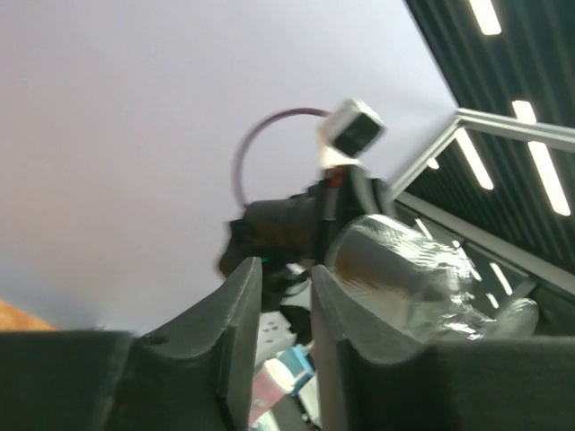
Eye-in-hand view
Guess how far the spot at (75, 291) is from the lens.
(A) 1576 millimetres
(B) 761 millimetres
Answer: (B)
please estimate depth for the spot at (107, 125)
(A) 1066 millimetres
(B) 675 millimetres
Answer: (B)
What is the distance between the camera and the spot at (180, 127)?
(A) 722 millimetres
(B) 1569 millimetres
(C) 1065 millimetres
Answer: (A)
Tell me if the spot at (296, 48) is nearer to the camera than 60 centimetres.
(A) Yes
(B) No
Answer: (B)
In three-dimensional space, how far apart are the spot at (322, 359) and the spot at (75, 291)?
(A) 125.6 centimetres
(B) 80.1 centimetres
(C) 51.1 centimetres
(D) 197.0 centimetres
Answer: (B)
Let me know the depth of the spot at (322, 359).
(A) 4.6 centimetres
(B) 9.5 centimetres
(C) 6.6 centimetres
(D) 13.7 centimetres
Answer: (B)
